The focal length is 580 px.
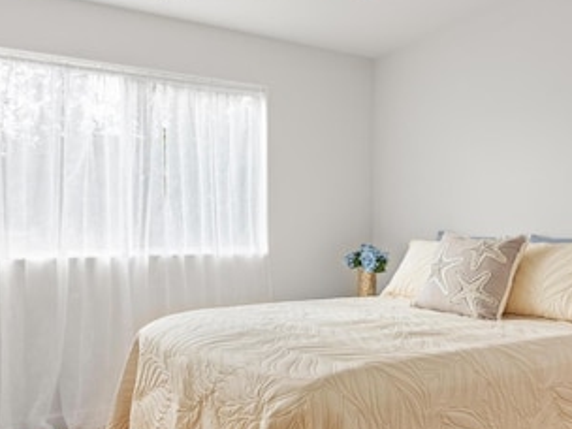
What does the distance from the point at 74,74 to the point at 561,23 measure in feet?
9.19

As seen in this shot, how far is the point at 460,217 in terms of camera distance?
12.6 feet

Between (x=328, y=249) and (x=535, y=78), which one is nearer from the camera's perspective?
(x=535, y=78)

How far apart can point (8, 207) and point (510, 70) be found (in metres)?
3.03

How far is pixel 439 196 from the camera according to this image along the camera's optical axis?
4007mm

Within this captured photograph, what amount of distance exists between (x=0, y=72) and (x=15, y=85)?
0.10m

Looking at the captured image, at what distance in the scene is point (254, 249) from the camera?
13.5ft

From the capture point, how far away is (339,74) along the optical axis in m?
4.51

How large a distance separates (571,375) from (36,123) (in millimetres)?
2975

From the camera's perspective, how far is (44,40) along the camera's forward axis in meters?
3.37

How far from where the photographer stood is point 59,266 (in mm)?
3323

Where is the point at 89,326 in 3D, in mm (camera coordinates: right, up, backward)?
(-1158, -662, -3418)

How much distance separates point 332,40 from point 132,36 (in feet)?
4.66

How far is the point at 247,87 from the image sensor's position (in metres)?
4.07

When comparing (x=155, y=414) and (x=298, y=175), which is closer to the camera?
(x=155, y=414)

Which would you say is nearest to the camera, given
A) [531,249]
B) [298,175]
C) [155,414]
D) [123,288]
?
[155,414]

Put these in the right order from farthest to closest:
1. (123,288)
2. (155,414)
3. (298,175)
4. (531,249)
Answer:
1. (298,175)
2. (123,288)
3. (531,249)
4. (155,414)

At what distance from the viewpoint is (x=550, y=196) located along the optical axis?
3257 millimetres

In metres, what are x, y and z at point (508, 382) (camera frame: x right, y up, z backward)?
(0.77, -0.58, -1.98)

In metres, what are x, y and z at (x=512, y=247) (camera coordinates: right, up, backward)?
(1.12, -0.16, -2.84)

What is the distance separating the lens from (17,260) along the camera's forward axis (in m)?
3.24

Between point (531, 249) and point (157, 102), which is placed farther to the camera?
point (157, 102)

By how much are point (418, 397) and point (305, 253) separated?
101 inches
